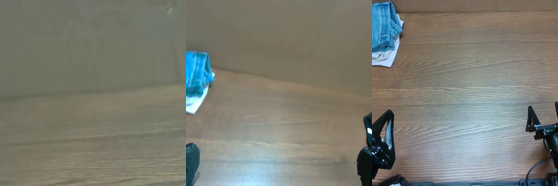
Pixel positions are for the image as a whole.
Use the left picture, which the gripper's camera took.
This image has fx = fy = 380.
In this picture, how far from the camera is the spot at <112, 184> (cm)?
42.6 cm
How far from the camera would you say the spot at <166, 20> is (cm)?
58.6 cm
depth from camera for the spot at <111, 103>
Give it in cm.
62.8 cm
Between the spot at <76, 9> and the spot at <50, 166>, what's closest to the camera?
the spot at <50, 166>
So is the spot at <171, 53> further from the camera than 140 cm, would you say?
no
